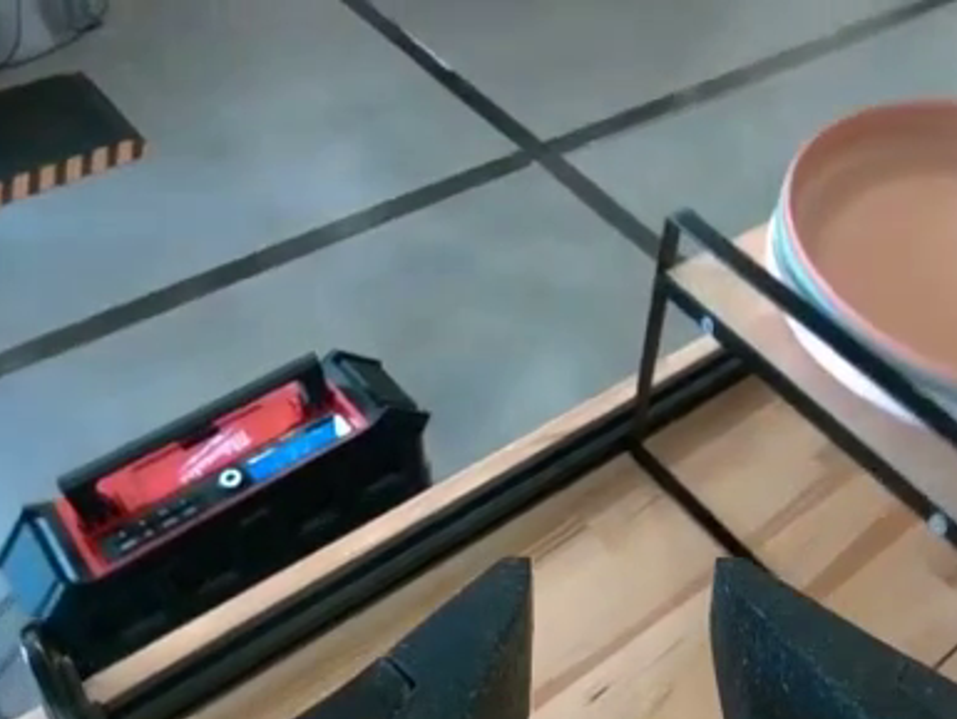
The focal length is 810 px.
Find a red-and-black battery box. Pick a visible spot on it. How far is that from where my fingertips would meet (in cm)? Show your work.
Where the fingertips would meet: at (634, 595), depth: about 11.0 cm
Red-and-black battery box: at (182, 518), depth: about 97.5 cm
Ahead = object depth - fingertip depth = 97.5 - 11.0 = 86.5 cm
Right of the fingertips: about -46.8 cm
Down from the fingertips: about 5.9 cm
Distance = sqrt(ahead^2 + right^2 + down^2) = sqrt(86.5^2 + (-46.8)^2 + 5.9^2) = 98.5 cm
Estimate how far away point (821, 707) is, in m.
0.07
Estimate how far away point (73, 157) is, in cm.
210.2
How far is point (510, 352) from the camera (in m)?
1.76
